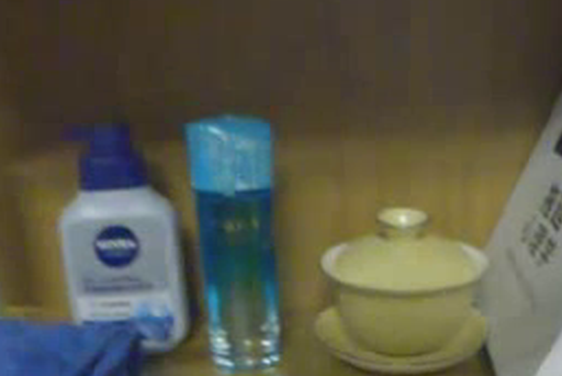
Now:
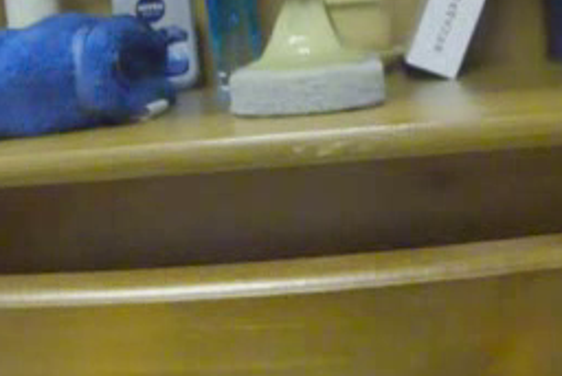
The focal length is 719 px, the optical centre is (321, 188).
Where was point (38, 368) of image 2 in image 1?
out of view
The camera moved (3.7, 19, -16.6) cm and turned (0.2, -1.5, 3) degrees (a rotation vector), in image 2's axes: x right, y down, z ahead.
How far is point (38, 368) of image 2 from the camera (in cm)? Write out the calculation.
In image 1: out of view, so can't triangulate
Depth by eye ≈ 14.1 cm
